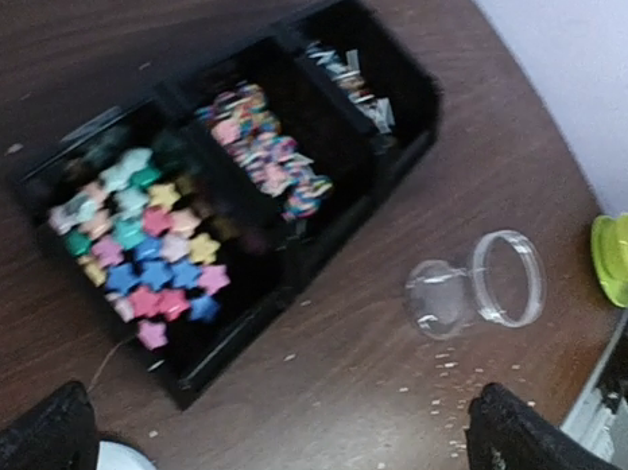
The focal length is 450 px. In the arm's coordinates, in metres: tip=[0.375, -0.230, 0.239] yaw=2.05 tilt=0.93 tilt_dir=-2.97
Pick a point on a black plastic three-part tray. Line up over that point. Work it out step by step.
Black plastic three-part tray: pixel (271, 253)
Going straight down, the gripper lands at: (169, 389)
Error right in the image ≈ 0.062 m
Error up in the image ≈ 0.093 m
Image right, in the arm's axes = (cos(yaw), sin(yaw)) = (cos(2.05), sin(2.05)) = (-0.461, 0.887)
Image up, in the arm's axes = (-sin(yaw), cos(yaw)) = (-0.887, -0.461)
Move = error right × image right + error up × image up = 0.062 × (-0.461, 0.887) + 0.093 × (-0.887, -0.461) = (-0.111, 0.012) m
New position = tip + move = (0.375, -0.230) + (-0.111, 0.012) = (0.264, -0.218) m
Distance to move = √((-0.111)² + 0.012²) = 0.112 m
Already lined up (within 0.02 m)? 0.112 ≥ 0.02, so no
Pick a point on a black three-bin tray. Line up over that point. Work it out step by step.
Black three-bin tray: pixel (200, 201)
Going straight down, the gripper lands at: (169, 389)
Error right in the image ≈ 0.017 m
Error up in the image ≈ 0.135 m
Image right, in the arm's axes = (cos(yaw), sin(yaw)) = (cos(2.05), sin(2.05)) = (-0.461, 0.887)
Image up, in the arm's axes = (-sin(yaw), cos(yaw)) = (-0.887, -0.461)
Move = error right × image right + error up × image up = 0.017 × (-0.461, 0.887) + 0.135 × (-0.887, -0.461) = (-0.128, -0.047) m
New position = tip + move = (0.375, -0.230) + (-0.128, -0.047) = (0.247, -0.277) m
Distance to move = √((-0.128)² + (-0.047)²) = 0.136 m
Already lined up (within 0.02 m)? 0.136 ≥ 0.02, so no
